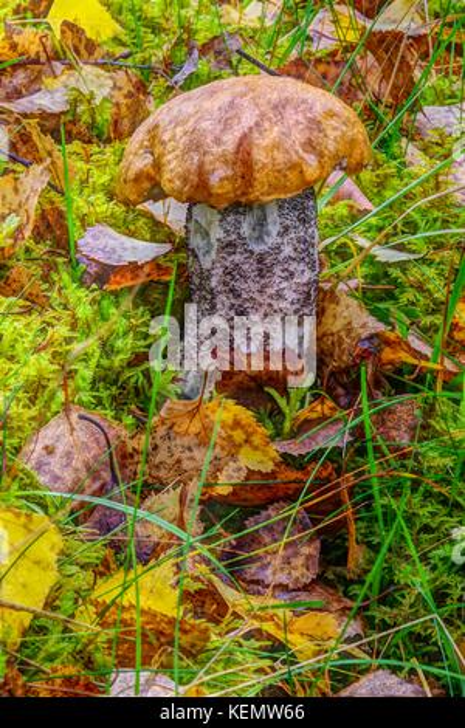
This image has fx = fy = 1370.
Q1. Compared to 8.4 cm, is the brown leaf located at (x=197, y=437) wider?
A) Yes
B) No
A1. B

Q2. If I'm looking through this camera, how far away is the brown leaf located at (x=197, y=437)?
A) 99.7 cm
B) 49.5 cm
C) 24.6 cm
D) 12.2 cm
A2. B

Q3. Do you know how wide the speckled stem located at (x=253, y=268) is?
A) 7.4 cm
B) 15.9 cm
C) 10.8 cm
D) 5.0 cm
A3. D

